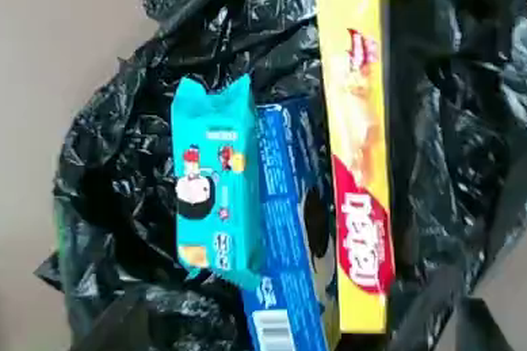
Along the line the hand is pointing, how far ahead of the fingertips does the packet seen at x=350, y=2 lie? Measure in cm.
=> 13.3 cm.
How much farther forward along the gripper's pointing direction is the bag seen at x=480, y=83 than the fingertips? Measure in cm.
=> 14.8 cm.
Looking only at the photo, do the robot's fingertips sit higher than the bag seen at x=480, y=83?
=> No.
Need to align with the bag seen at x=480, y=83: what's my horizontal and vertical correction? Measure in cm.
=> 8.8 cm right; 6.1 cm up.
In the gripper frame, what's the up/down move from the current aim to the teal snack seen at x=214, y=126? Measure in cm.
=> 3.6 cm up.
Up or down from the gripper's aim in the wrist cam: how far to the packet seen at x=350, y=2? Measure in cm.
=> 10.4 cm up.
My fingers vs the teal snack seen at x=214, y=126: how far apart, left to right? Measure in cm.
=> 6.3 cm left.
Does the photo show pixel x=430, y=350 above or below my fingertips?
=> Below.
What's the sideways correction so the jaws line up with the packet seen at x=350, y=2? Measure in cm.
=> 1.5 cm right.
